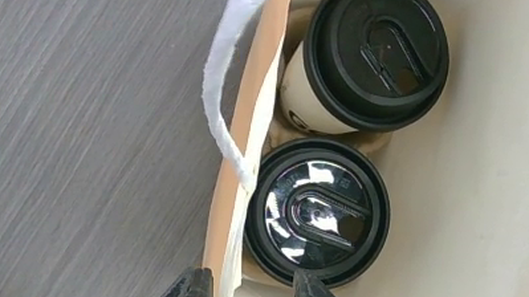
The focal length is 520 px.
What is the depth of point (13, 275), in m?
0.398
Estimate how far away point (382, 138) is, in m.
0.367
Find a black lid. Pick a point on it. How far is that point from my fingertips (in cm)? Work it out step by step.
Where the fingertips would meet: pixel (250, 277), depth ≈ 14.9 cm
Black lid: pixel (377, 51), depth ≈ 28.3 cm
Forward = object depth − fingertip depth = 28.3 − 14.9 = 13.4 cm
Right of the fingertips ≈ 6.6 cm
Down from the fingertips ≈ -10.7 cm
Distance = √(forward² + right² + down²) = √(13.4² + 6.6² + (-10.7)²) = 18.4 cm
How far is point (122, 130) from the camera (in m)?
0.403
